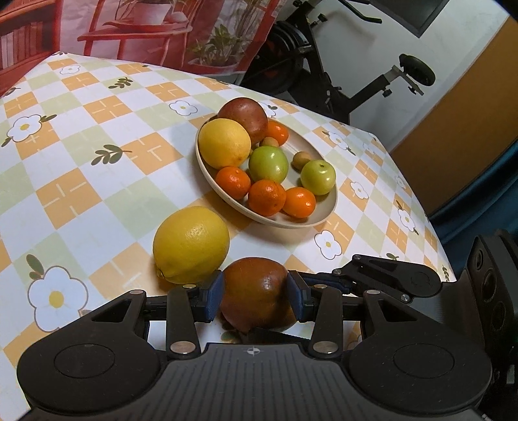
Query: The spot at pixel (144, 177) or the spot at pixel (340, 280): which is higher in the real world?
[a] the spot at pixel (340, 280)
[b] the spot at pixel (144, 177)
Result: a
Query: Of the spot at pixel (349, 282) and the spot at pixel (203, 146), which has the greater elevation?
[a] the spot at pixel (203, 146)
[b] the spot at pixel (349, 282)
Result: b
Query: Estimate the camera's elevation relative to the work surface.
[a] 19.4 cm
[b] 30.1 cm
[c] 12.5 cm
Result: a
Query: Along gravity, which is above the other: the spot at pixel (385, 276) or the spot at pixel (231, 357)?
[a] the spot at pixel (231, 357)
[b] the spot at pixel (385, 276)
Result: a
